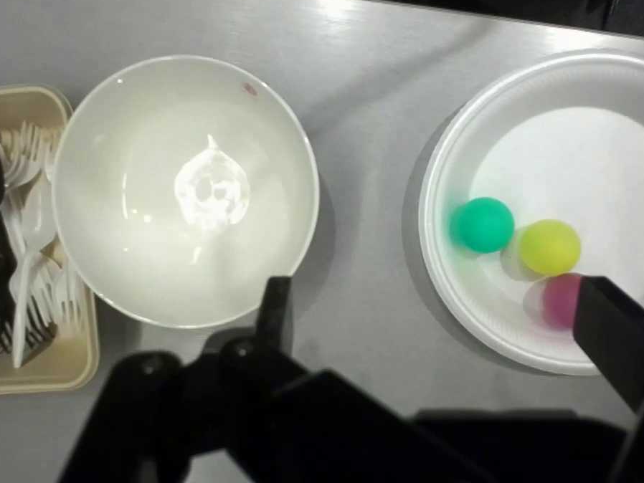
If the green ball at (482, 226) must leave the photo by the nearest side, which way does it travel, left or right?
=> right
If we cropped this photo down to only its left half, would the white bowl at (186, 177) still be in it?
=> yes
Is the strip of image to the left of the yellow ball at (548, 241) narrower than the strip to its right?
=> no
